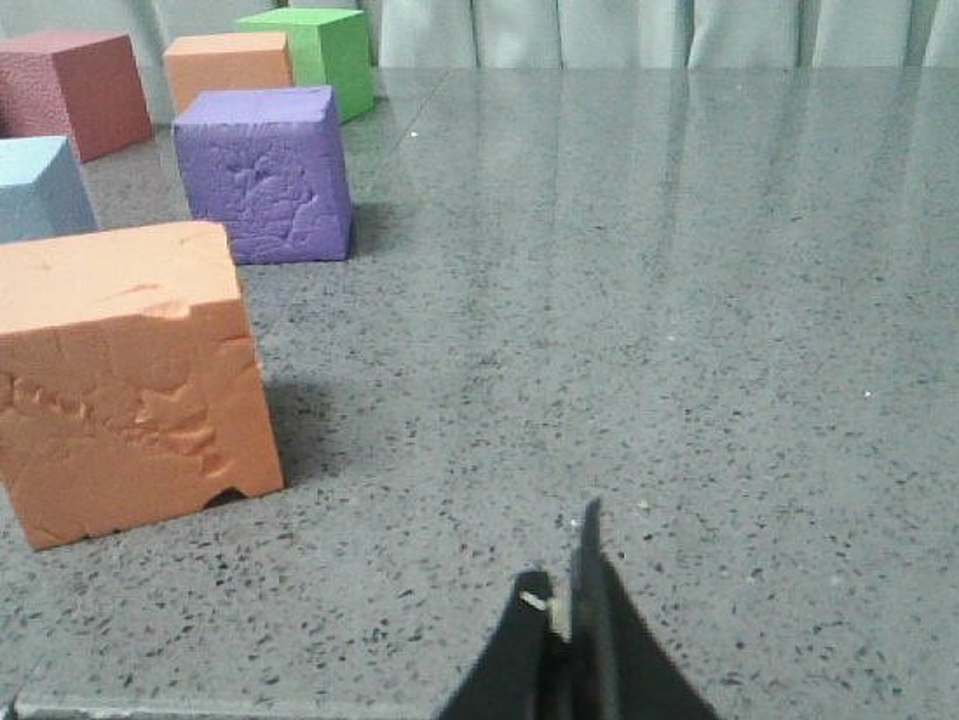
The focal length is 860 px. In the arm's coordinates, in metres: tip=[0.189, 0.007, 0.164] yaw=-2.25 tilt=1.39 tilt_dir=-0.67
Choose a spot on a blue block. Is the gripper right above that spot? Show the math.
Blue block: at (35, 185)
Where the gripper would land: below the picture
Offset right in the picture ≈ -0.174 m
Offset up in the picture ≈ 0.199 m
Picture right, in the arm's axes = (cos(yaw), sin(yaw)) = (cos(-2.25), sin(-2.25)) = (-0.628, -0.778)
Picture up, in the arm's axes = (-sin(yaw), cos(yaw)) = (0.778, -0.628)
Move = offset right * picture right + offset up * picture up = -0.174 * (-0.628, -0.778) + 0.199 * (0.778, -0.628) = (0.264, 0.010) m
New position = tip + move = (0.189, 0.007) + (0.264, 0.010) = (0.453, 0.017) m
Distance to move = sqrt(0.264^2 + 0.010^2) = 0.264 m
Lined up (within 0.02 m)? 0.264 >= 0.02, so no
